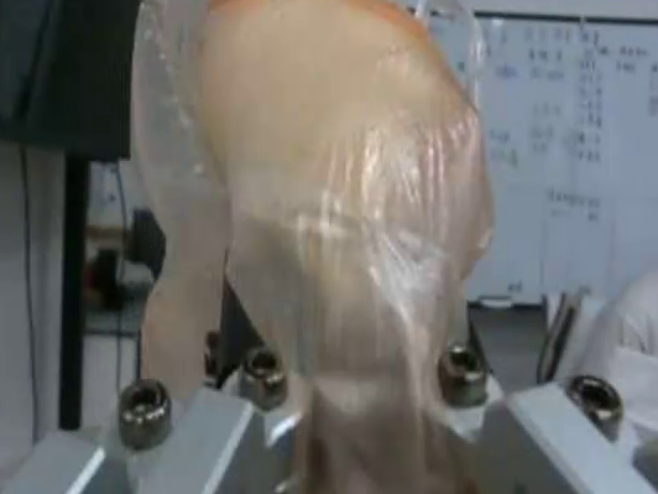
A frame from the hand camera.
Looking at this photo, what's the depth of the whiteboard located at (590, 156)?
Measured from the camera, the whiteboard located at (590, 156) is 2.881 m away.
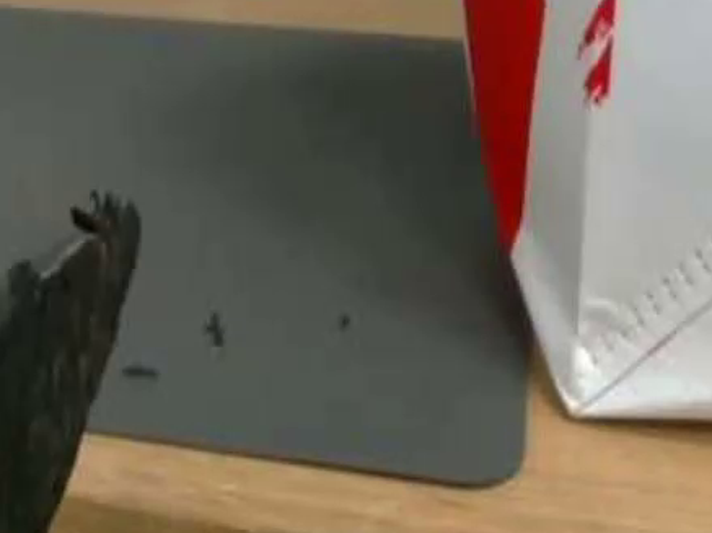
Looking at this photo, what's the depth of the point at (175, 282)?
Measured from the camera, the point at (175, 282) is 0.347 m away.
